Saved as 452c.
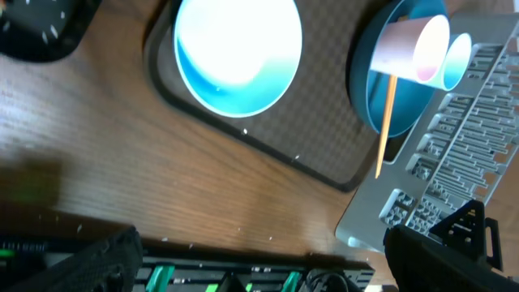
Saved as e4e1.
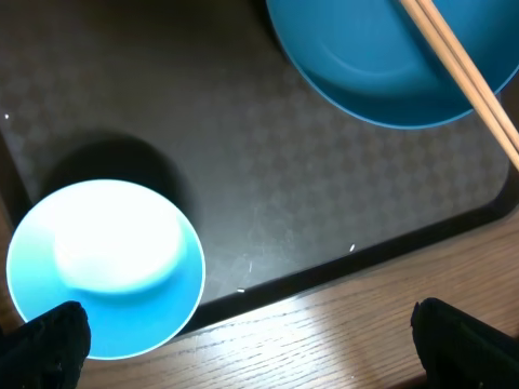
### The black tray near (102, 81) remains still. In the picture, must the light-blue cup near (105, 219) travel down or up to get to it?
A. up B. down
A

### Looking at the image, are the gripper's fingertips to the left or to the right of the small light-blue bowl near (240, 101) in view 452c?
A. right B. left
A

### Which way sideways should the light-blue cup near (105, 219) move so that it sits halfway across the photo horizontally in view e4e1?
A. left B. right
B

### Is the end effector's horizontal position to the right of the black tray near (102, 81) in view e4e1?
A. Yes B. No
A

